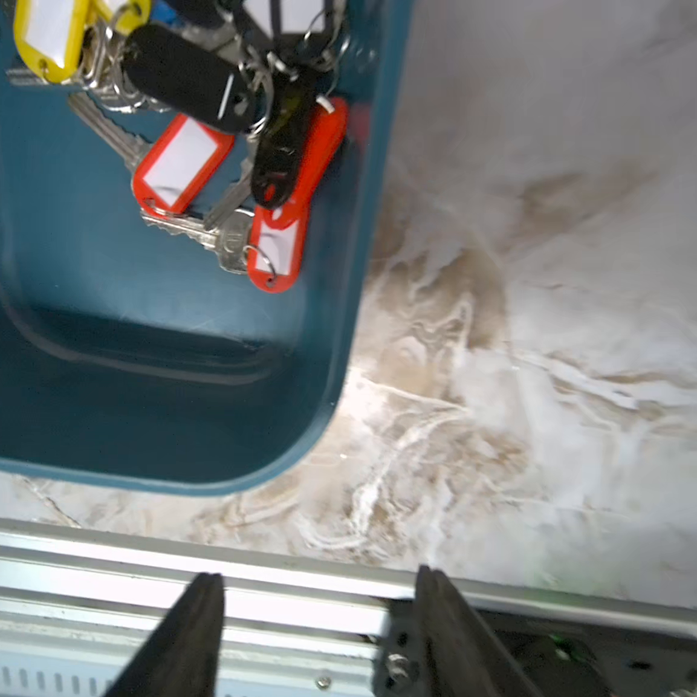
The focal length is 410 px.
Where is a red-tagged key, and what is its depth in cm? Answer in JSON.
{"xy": [191, 149], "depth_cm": 16.1}
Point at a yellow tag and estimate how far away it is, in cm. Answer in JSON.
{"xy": [46, 58], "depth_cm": 14.7}
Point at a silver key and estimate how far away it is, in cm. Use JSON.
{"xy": [131, 147], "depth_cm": 16.4}
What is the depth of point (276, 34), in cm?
14.2
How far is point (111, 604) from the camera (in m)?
0.248
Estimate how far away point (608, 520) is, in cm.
22.4
